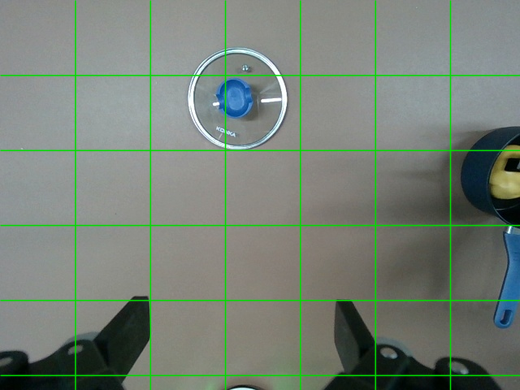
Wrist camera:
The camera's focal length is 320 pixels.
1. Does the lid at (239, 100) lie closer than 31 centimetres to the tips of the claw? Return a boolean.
False
